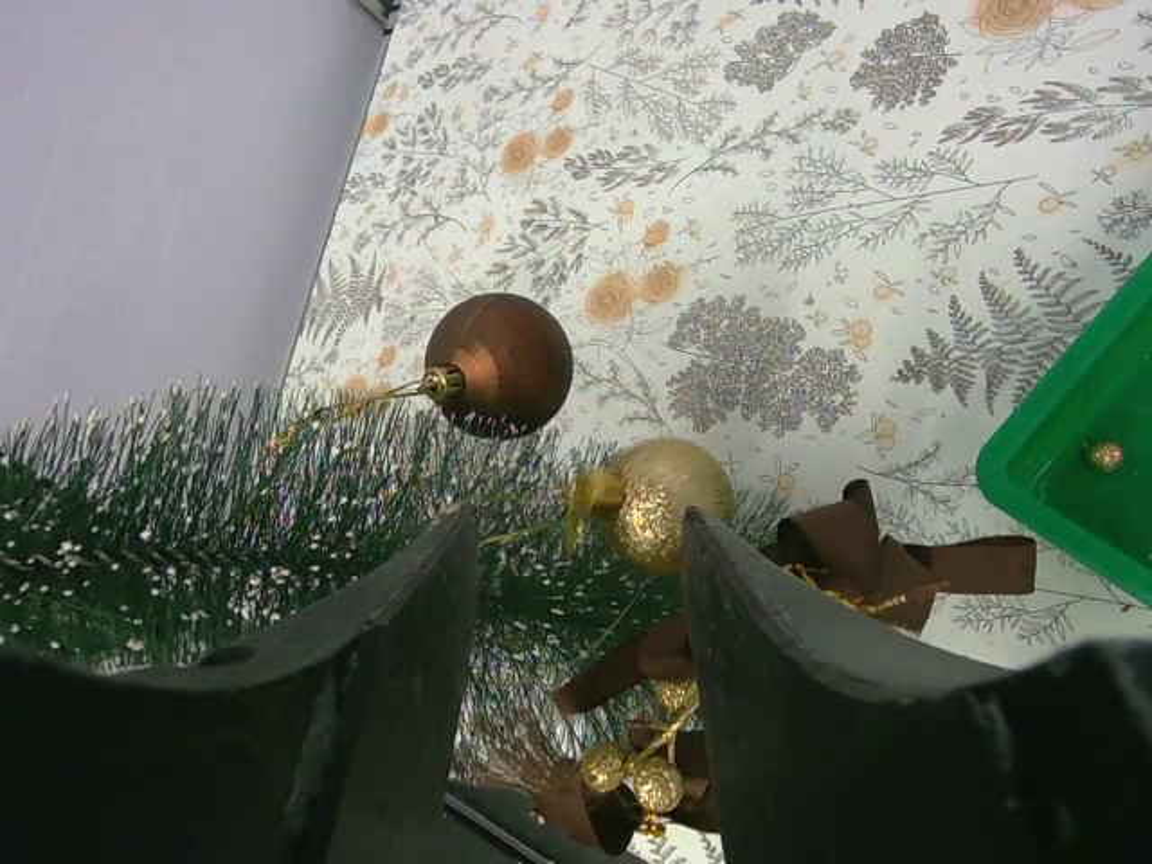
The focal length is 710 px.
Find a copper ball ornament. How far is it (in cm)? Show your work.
Location: (497, 355)
Endpoints: (424, 358), (571, 373)
Apparent size = √((571 - 424)² + (373 - 358)²) = 148 px
Actual size ≈ 4.6 cm
Depth = focal length · actual size / apparent size = 710 · 4.6 / 148 = 22.1 cm
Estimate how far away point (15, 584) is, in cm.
15.0
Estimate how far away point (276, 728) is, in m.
0.054
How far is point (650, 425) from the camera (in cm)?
46.4
